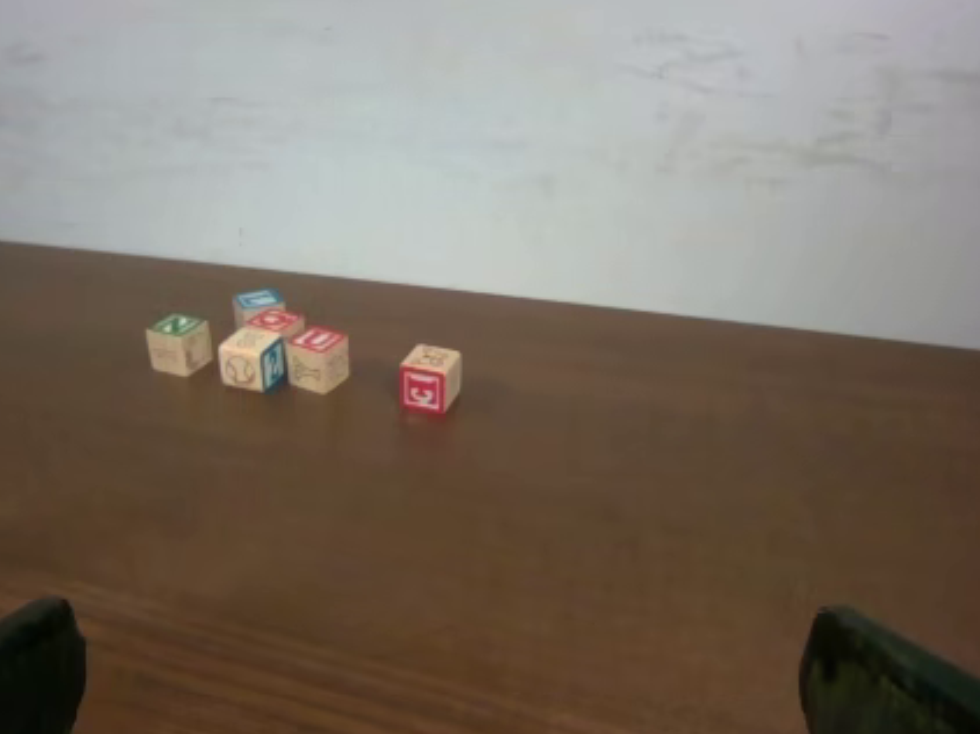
The approach depth from the fingertips to the red-lettered block at (433, 363) is about 35.9 centimeters.
The horizontal offset in the image from the tool tip to the red-lettered block at (433, 363) is 0.6 centimeters left.
